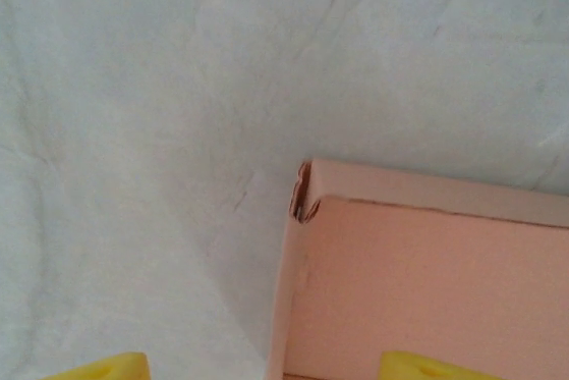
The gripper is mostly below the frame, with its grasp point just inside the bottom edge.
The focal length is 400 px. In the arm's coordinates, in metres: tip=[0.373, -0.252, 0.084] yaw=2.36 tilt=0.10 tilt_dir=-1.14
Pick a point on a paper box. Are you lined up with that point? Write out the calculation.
Paper box: pixel (463, 273)
Going straight down, the gripper lands at: (277, 247)
Error right in the image ≈ 0.069 m
Error up in the image ≈ -0.009 m
Image right, in the arm's axes = (cos(yaw), sin(yaw)) = (cos(2.36), sin(2.36)) = (-0.710, 0.704)
Image up, in the arm's axes = (-sin(yaw), cos(yaw)) = (-0.704, -0.710)
Move = error right × image right + error up × image up = 0.069 × (-0.710, 0.704) + (-0.009) × (-0.704, -0.710) = (-0.043, 0.055) m
New position = tip + move = (0.373, -0.252) + (-0.043, 0.055) = (0.330, -0.197) m
Distance to move = √((-0.043)² + 0.055²) = 0.070 m
Lined up (within 0.02 m)? 0.070 ≥ 0.02, so no
